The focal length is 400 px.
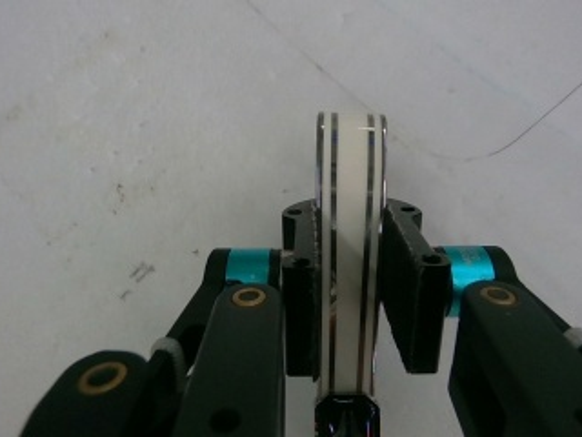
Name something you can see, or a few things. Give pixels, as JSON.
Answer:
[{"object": "bangle", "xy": [351, 226]}]

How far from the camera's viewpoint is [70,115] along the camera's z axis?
0.167 meters

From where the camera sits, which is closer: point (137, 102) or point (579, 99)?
point (579, 99)

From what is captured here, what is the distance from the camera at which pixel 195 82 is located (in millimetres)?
159

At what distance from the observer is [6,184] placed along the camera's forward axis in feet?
0.537

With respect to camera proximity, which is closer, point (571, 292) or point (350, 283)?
point (350, 283)

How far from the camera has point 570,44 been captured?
0.135 m

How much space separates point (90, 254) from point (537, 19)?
7.29 inches

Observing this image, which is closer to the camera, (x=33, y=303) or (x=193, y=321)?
(x=193, y=321)

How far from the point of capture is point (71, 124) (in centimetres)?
16.5

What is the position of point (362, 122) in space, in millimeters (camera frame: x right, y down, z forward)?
(16, -21, 87)

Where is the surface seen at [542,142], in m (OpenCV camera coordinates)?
(0.084, -0.025, 0.128)

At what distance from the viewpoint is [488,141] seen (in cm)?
13.1

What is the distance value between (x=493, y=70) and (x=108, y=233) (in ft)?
0.500

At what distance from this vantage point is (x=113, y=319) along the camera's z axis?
140 millimetres

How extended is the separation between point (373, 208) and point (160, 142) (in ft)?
0.329

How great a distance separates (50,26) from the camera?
7.17 inches

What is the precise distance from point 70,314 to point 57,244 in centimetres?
2.7
